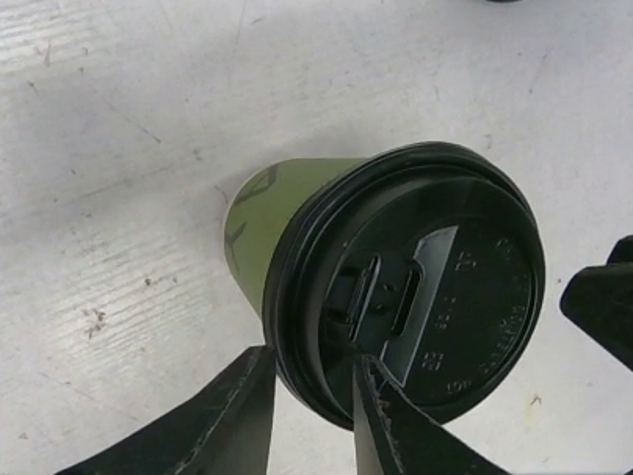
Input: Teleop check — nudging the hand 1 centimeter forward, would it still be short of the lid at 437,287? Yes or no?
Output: yes
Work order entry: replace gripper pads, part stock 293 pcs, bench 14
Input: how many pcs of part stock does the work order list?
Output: 293 pcs
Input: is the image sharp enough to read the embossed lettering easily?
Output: No, the picture is a bit soft and grainy, so the raised lettering is hard to read.
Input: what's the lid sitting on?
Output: on top of a cup
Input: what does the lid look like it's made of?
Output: It looks like black molded plastic.
